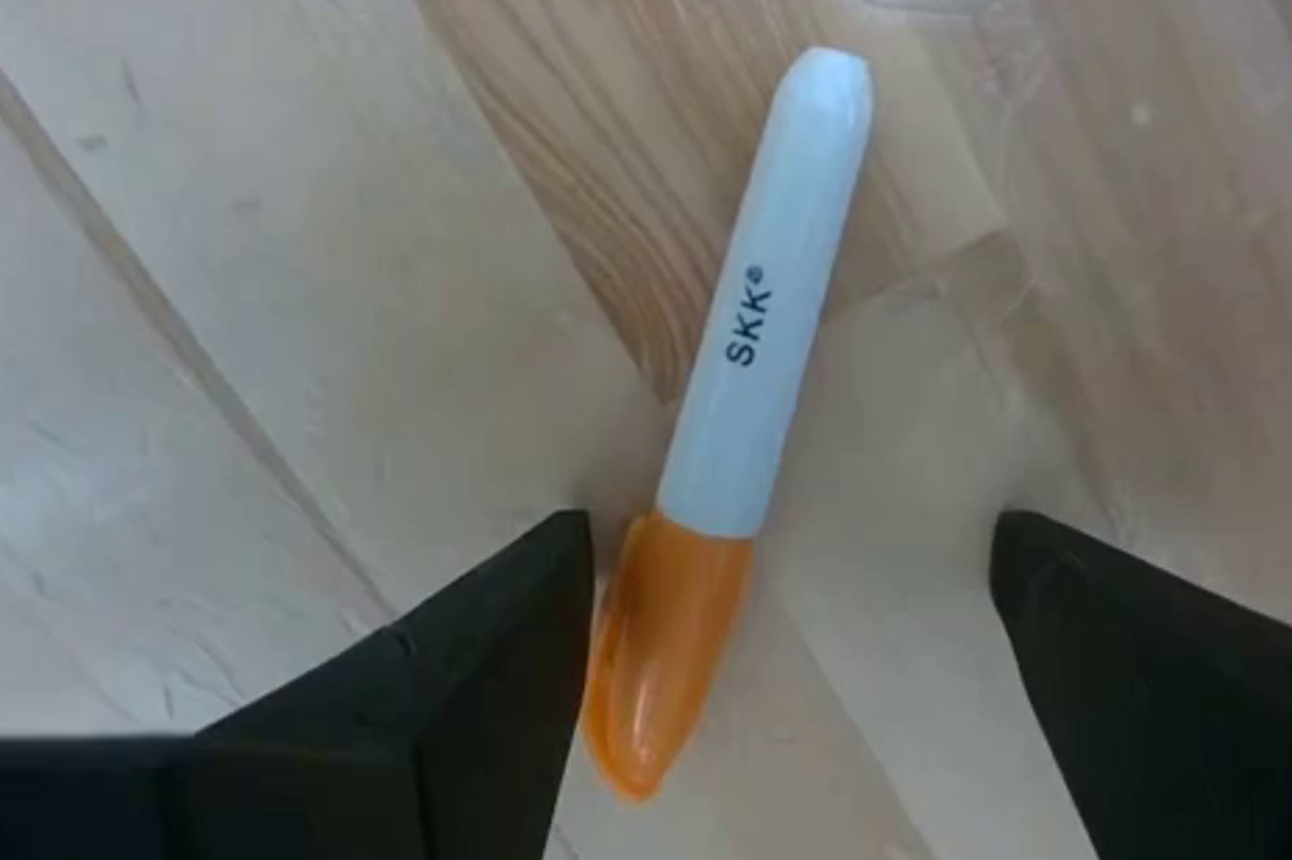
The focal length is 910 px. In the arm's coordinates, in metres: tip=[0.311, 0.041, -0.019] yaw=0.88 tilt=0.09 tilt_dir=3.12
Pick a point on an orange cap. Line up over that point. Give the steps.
Orange cap: pixel (672, 635)
Spot straight below the gripper: (796, 537)
Gap right in the image: about -0.015 m
Gap up in the image: about -0.004 m
Image right, in the arm's axes = (cos(yaw), sin(yaw)) = (cos(0.88), sin(0.88)) = (0.637, 0.771)
Image up, in the arm's axes = (-sin(yaw), cos(yaw)) = (-0.771, 0.637)
Move = gap right * image right + gap up * image up = -0.015 * (0.637, 0.771) + (-0.004) * (-0.771, 0.637) = (-0.006, -0.014) m
Target = tip + move = (0.311, 0.041) + (-0.006, -0.014) = (0.305, 0.027) m
Length of the move = sqrt((-0.006)^2 + (-0.014)^2) = 0.015 m
Already lined up (within 0.02 m)? 0.015 < 0.02, so yes
